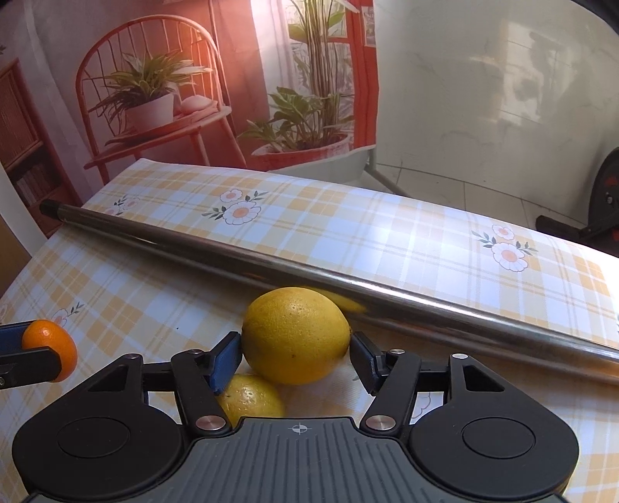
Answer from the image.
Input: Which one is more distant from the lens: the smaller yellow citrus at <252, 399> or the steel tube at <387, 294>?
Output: the steel tube
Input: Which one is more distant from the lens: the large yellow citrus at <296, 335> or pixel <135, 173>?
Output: pixel <135, 173>
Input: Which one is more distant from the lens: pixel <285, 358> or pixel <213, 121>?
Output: pixel <213, 121>
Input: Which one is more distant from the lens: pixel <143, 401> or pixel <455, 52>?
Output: pixel <455, 52>
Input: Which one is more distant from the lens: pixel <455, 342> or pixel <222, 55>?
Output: pixel <222, 55>
